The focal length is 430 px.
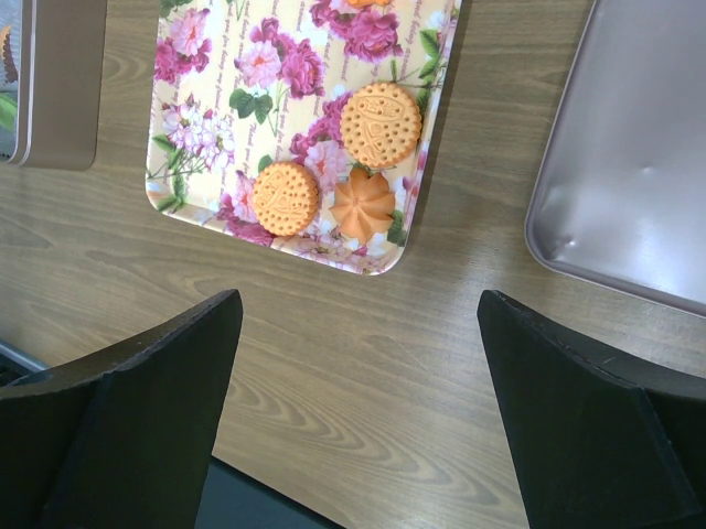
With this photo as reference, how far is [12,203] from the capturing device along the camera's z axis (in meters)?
0.432

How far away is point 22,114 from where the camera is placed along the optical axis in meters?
0.315

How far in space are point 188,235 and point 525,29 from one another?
26.5 cm

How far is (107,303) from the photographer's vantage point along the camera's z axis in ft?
1.269

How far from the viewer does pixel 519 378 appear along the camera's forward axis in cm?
11.8

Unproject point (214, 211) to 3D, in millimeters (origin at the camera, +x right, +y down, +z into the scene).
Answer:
(-106, -42, 315)

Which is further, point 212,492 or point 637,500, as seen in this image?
point 212,492

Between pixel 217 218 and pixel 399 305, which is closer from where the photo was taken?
pixel 399 305

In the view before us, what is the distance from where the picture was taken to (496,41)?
0.224 meters

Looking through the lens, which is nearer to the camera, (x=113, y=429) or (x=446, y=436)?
(x=113, y=429)

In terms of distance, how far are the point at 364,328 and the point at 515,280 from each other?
9.8 cm

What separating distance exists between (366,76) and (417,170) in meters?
0.067

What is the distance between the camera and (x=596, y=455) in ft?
0.264

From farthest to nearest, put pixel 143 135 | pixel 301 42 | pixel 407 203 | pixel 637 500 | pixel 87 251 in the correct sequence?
pixel 87 251 > pixel 143 135 > pixel 301 42 > pixel 407 203 > pixel 637 500

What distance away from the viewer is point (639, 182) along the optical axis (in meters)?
0.203

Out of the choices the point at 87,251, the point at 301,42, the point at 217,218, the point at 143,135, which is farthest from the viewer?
the point at 87,251

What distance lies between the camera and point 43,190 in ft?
1.337

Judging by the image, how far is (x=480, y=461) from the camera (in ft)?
0.845

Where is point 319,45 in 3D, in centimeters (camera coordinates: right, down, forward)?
(-2.4, -13.7, 26.3)

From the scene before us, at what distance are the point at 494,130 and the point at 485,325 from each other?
5.06 inches

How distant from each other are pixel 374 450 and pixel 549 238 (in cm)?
17.6

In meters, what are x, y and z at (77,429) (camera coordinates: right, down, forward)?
(-0.046, 0.026, 0.070)
